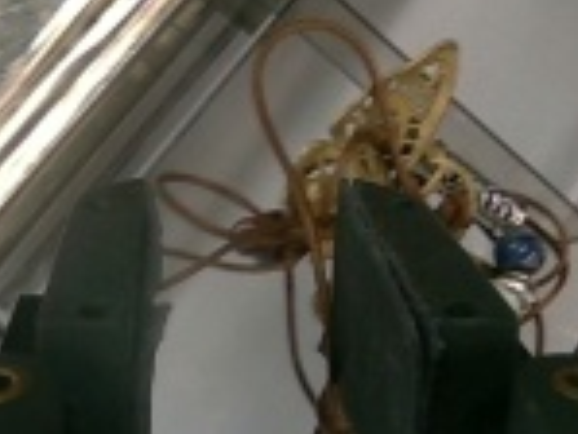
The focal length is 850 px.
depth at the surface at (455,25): 24.2 cm.
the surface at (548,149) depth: 24.5 cm.
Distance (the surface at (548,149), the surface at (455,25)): 4.3 cm.
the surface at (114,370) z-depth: 7.4 cm.
